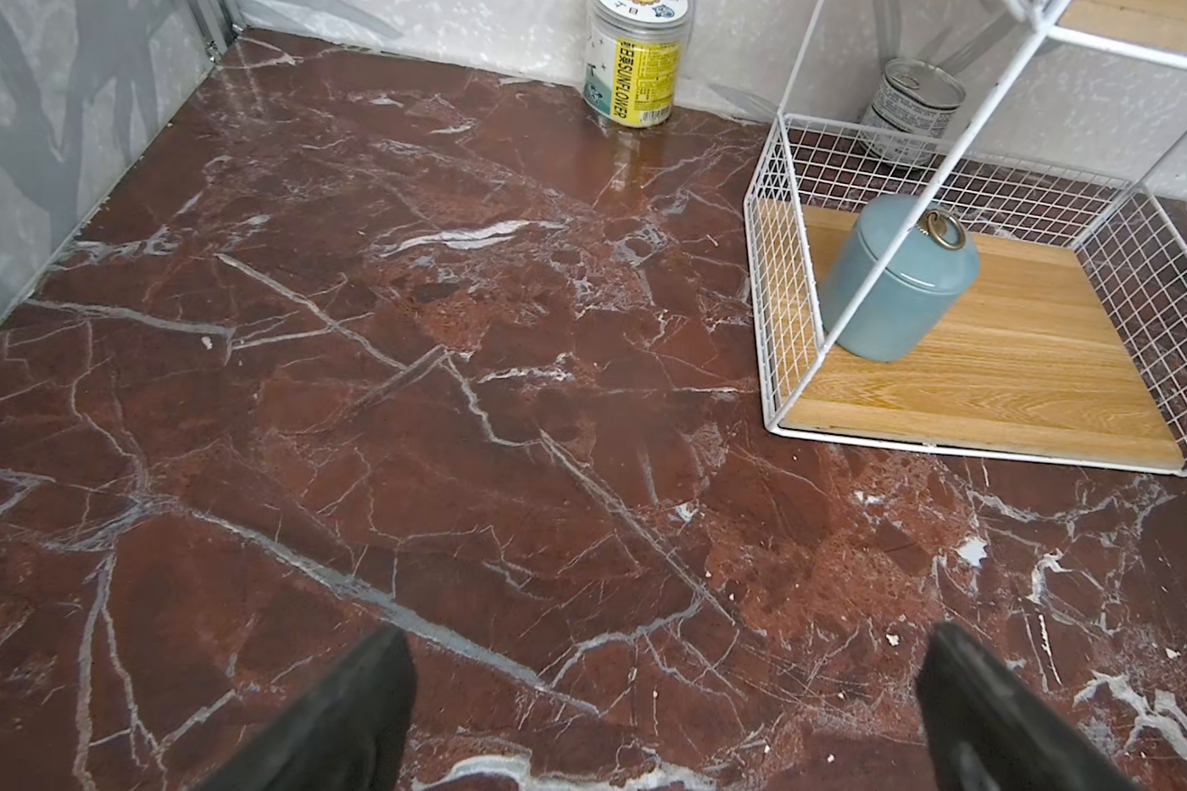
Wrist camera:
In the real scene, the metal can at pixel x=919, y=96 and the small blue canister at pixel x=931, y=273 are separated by 254 mm, point to point.
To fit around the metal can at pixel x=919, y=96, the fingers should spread 68 mm.
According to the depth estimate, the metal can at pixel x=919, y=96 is 502 mm from the camera.
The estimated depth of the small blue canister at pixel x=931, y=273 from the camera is 323 mm.
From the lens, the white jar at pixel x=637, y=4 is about 441 mm away.
